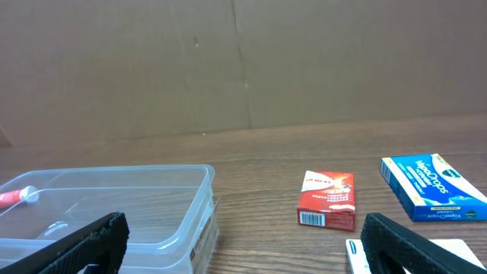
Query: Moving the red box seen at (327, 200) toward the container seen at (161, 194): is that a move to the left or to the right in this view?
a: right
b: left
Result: b
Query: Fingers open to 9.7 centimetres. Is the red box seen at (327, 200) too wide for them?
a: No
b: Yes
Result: a
